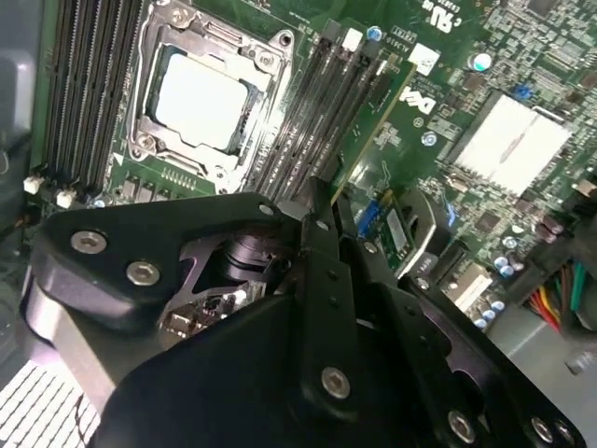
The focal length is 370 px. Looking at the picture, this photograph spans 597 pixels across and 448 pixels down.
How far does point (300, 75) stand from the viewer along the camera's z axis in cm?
19.2

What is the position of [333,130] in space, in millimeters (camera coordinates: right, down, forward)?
(20, -51, 204)

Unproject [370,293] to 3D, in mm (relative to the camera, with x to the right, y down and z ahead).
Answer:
(21, 20, 104)

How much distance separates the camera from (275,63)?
188mm

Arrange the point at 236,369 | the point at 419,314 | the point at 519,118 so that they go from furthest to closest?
the point at 519,118 > the point at 419,314 > the point at 236,369

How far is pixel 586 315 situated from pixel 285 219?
179 mm

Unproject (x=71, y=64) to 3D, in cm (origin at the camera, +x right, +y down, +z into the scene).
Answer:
(-12.2, -8.5, 19.7)

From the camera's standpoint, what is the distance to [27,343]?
7.7 centimetres

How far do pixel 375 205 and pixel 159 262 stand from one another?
6.47 inches

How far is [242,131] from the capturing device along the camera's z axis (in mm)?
205

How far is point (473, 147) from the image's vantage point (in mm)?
191

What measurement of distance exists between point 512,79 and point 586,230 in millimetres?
88

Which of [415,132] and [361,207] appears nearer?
[415,132]

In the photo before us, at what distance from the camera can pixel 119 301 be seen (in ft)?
0.21

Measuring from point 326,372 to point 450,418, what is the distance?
0.02m

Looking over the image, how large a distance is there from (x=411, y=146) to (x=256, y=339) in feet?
0.55

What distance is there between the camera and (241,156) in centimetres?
21.4

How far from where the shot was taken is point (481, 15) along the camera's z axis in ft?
0.57

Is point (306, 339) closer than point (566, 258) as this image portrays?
Yes

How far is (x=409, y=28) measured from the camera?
0.18m

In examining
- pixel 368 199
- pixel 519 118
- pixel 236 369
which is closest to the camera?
pixel 236 369

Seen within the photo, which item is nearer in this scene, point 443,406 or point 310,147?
point 443,406

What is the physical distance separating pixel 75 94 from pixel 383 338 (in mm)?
211
